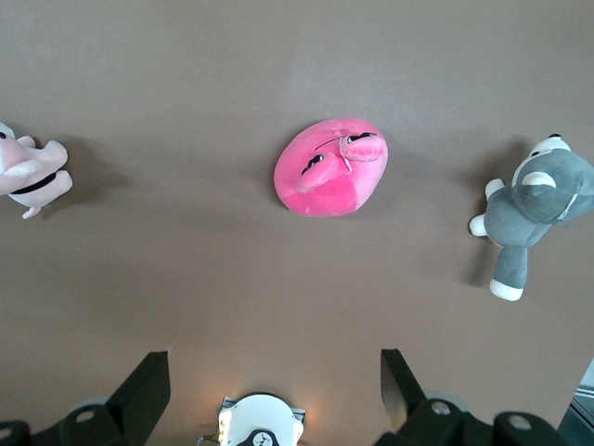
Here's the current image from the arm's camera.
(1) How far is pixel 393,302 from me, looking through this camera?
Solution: Roughly 28.7 in.
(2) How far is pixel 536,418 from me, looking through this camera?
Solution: Roughly 3.8 in.
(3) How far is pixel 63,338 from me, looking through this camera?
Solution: Roughly 28.9 in.
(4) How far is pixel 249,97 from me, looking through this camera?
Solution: Roughly 24.4 in.
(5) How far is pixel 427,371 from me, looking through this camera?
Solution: Roughly 30.5 in.
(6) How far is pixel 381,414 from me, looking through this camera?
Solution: Roughly 31.6 in.
